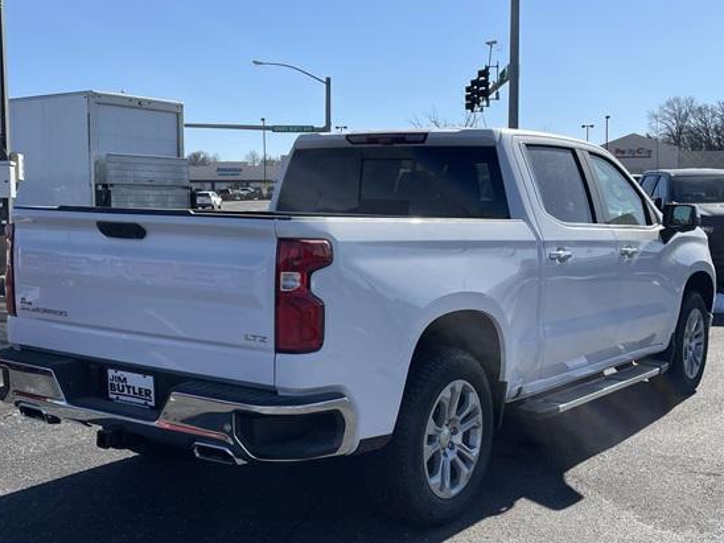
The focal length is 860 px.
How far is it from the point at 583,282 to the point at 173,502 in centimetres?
276

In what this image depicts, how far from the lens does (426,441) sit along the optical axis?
13.7ft

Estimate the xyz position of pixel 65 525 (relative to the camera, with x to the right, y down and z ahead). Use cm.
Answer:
(-152, 130, 437)

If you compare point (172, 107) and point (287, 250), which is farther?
point (172, 107)

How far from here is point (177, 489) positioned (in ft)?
16.1

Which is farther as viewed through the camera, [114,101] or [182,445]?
[114,101]

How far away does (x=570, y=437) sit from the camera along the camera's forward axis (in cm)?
600

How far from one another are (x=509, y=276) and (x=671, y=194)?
8.76 meters

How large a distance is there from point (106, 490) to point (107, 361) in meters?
1.13

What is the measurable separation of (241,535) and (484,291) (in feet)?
5.67

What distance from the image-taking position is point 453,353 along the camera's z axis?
4.30 m

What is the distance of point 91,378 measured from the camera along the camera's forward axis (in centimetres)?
426

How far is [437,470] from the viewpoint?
171 inches

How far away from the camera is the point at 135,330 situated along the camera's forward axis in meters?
4.01

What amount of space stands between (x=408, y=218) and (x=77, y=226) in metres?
1.63

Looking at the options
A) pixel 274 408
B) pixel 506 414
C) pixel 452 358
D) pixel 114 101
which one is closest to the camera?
pixel 274 408

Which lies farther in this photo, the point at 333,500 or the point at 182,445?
the point at 333,500

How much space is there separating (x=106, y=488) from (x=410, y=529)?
185 centimetres

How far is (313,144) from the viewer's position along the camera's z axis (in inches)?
227

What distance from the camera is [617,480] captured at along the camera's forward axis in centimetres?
507

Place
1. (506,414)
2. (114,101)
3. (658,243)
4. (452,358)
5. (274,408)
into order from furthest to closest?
1. (114,101)
2. (658,243)
3. (506,414)
4. (452,358)
5. (274,408)

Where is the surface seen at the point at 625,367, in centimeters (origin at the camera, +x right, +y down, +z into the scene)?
(193, 71, 625)

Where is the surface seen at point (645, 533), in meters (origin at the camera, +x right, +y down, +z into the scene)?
(1.43, 1.32, 4.28)
